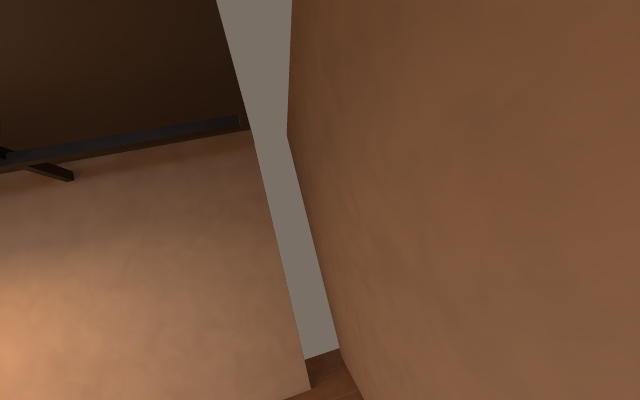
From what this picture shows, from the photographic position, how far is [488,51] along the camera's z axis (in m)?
0.589

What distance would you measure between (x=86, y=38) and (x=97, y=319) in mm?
3398

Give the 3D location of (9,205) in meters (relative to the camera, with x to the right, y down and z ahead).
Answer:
(-4.204, 0.074, 3.604)

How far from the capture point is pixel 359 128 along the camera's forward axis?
1419 mm

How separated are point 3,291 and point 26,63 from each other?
3.157 m

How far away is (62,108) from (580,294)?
397.8 cm

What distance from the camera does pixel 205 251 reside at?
12.645ft

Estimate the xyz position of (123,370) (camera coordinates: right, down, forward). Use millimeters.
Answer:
(-2568, 2228, 3478)

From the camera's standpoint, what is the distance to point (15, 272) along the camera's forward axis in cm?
348.9

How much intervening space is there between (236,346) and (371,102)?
3.791 m

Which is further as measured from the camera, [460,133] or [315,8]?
[315,8]

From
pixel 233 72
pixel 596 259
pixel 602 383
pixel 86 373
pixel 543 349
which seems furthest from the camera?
pixel 86 373

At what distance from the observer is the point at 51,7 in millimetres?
1760

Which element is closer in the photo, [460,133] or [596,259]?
[596,259]

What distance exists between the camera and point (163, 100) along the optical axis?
2.989 metres

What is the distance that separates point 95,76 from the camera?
7.921 ft

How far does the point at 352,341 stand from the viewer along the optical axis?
3.113 metres

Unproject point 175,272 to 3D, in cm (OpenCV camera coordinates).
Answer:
(-203.8, 102.2, 375.4)

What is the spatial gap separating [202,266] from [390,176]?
346.4 cm

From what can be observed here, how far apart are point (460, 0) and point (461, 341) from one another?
1039 mm

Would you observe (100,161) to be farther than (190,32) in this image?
Yes

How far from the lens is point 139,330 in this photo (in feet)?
11.737

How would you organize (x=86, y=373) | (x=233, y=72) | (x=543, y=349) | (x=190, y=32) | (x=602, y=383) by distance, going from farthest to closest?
(x=86, y=373)
(x=233, y=72)
(x=190, y=32)
(x=543, y=349)
(x=602, y=383)
